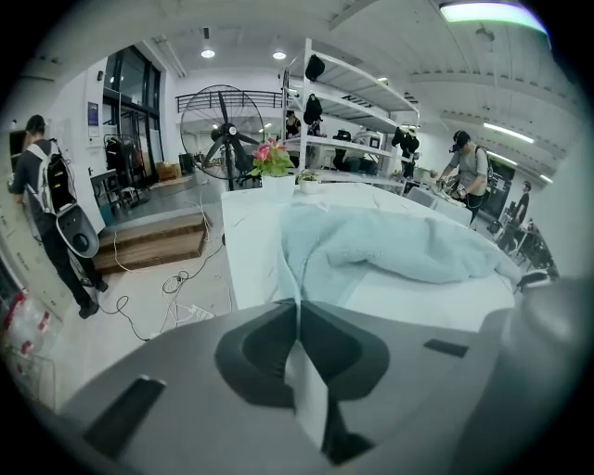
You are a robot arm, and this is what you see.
Could you estimate how far the black pedestal fan @ 222,125 is from the camera? (in inches) Reply in plain English.
=> The distance between the camera and the black pedestal fan @ 222,125 comes out to 33.8 inches.
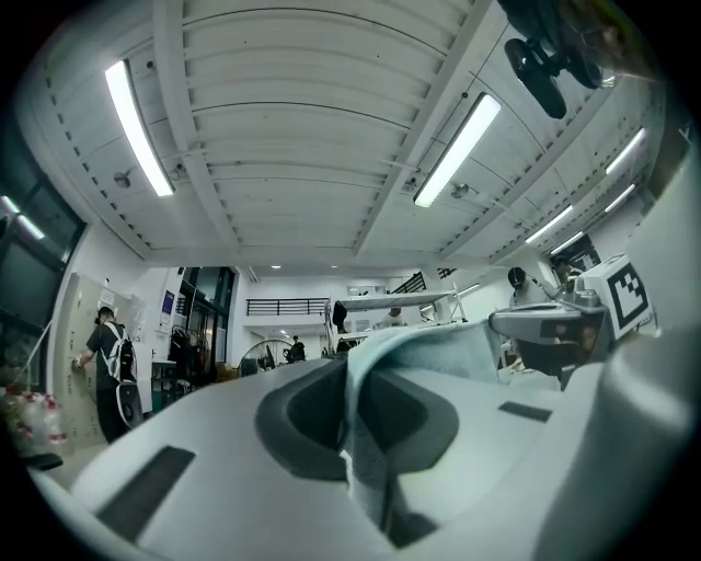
Could you estimate how far the spot at 439,264 is from the camera? (in inches) Reply in plain English.
=> The distance between the camera and the spot at 439,264 comes out to 127.4 inches.
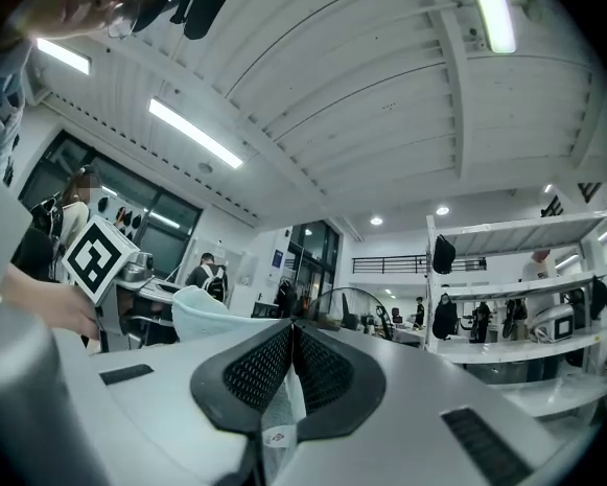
Could you estimate how far the spot at 208,193 is from the camera? (in inches) Reply in plain English.
=> The distance between the camera and the spot at 208,193 comes out to 106.8 inches.
